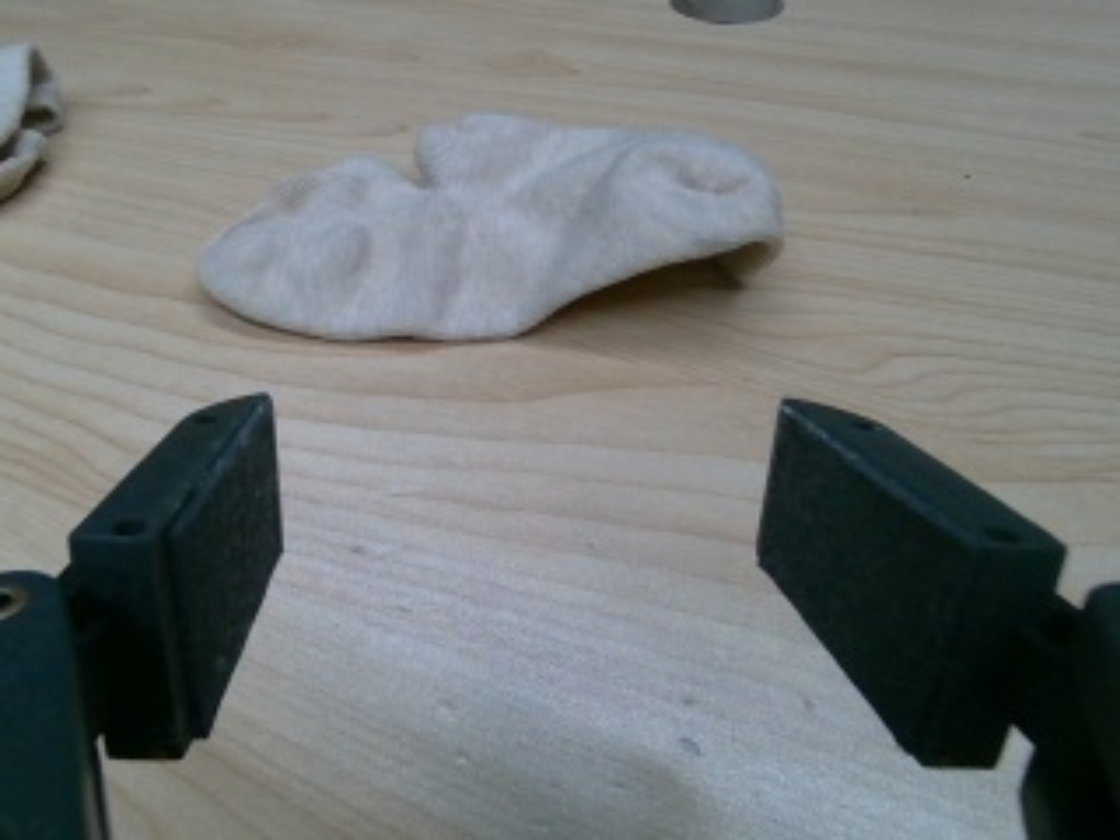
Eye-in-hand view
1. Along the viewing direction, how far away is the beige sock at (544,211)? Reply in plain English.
Looking through the camera, the beige sock at (544,211) is about 21.3 cm away.
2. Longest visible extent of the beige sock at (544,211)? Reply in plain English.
The longest measurement of the beige sock at (544,211) is around 14.4 cm.
